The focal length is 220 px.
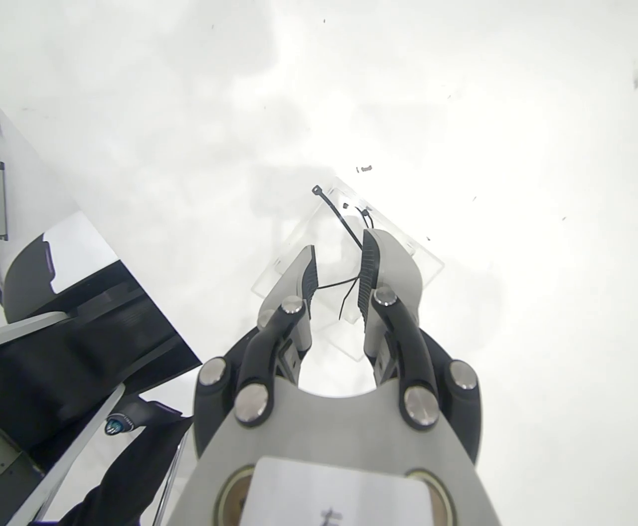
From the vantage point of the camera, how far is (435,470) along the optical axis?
0.05 metres

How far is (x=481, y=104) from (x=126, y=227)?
28.9cm

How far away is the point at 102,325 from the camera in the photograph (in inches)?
18.71

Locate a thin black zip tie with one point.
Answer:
[338,213]

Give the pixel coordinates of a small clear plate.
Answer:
(424, 264)

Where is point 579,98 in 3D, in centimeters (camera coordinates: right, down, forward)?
(17.7, -10.8, 16.2)

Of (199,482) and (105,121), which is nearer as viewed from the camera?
(199,482)

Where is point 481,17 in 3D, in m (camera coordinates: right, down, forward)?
(0.098, -0.157, 0.152)

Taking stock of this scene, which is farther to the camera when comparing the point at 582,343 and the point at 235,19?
the point at 582,343

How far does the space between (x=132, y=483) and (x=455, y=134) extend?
0.97 metres

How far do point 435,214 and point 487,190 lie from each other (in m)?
0.04

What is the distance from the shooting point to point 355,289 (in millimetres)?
192

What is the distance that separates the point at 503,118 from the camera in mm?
165

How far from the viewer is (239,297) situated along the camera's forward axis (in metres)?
0.19

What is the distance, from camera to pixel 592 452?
0.23 metres

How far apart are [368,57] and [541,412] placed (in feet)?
1.17

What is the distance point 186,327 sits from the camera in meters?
0.20

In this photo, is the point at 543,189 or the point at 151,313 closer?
the point at 543,189

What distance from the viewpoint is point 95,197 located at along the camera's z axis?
17.3 cm
